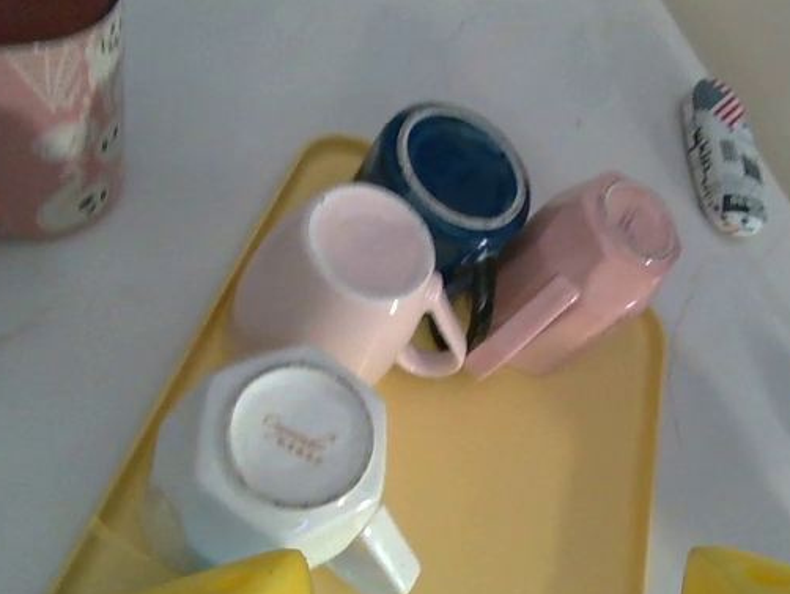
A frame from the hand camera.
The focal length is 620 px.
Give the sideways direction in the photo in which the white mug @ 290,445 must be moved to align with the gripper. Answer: right
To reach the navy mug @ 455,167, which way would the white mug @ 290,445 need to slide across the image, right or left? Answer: right
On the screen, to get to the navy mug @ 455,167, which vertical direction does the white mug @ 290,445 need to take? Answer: up
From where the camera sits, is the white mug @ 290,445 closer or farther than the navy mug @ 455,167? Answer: closer
